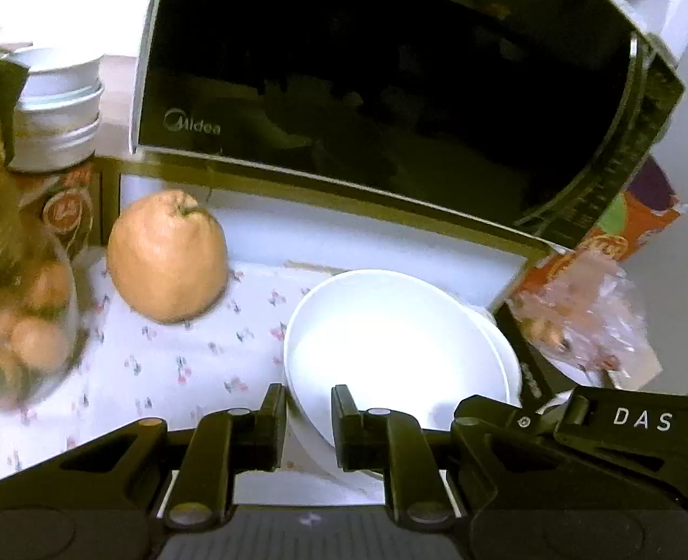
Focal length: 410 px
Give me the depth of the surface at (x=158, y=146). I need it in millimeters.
244 millimetres.
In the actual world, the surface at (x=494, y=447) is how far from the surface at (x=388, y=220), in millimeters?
325 millimetres.
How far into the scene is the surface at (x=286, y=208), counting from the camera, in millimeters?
363 millimetres.
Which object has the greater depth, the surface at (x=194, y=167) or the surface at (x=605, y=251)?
The surface at (x=605, y=251).
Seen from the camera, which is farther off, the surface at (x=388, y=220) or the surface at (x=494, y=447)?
The surface at (x=388, y=220).
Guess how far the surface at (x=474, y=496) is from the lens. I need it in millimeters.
70 millimetres.
